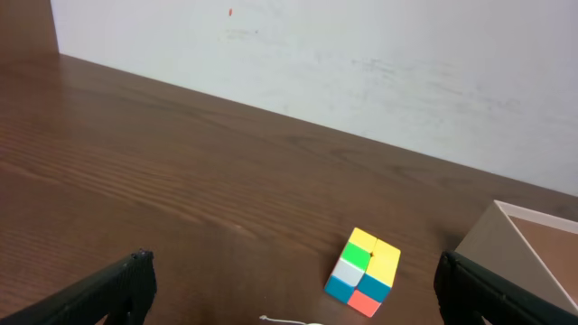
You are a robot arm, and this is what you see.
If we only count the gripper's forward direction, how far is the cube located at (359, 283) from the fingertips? That'd be 0.116 m.
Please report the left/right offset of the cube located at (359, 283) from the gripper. Roughly 0.062 m right for the cube located at (359, 283).
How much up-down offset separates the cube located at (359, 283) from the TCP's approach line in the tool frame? I'd say 0.138 m down.
